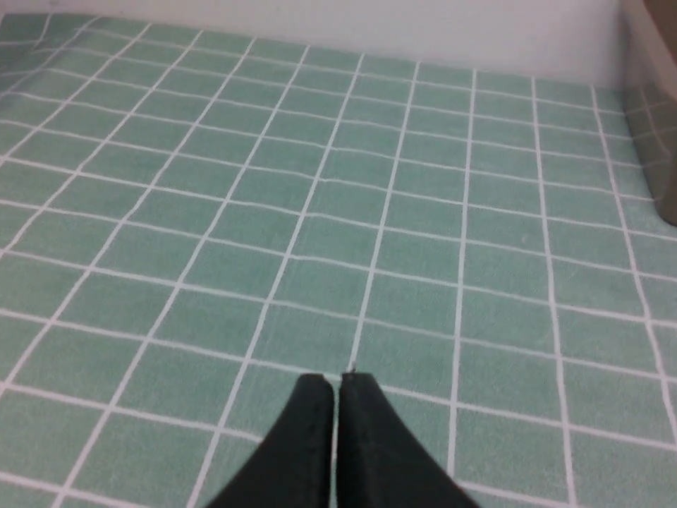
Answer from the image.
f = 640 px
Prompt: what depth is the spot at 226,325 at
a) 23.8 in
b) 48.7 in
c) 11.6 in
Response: c

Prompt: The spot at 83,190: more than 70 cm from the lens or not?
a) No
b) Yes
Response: a

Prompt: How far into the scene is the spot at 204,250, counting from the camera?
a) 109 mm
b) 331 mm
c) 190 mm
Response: b

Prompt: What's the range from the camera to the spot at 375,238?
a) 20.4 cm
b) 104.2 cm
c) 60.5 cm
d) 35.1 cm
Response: d

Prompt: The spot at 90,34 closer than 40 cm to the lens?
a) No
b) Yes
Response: a

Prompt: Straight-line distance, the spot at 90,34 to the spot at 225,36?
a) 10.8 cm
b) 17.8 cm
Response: a

